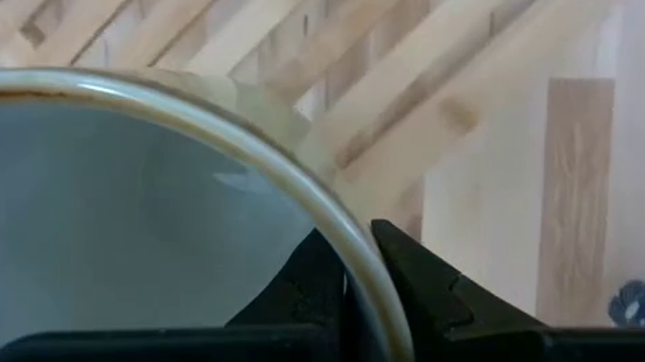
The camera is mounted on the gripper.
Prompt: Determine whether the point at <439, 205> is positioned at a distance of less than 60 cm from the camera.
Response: yes

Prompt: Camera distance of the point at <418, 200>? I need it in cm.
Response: Roughly 29.5 cm from the viewpoint.

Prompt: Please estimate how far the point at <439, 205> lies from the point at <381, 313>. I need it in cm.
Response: Somewhere around 23.3 cm.

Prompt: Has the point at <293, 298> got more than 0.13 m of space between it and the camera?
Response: no

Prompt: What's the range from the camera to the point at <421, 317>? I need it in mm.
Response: About 65 mm.

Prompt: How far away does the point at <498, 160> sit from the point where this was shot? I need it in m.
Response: About 0.292 m.

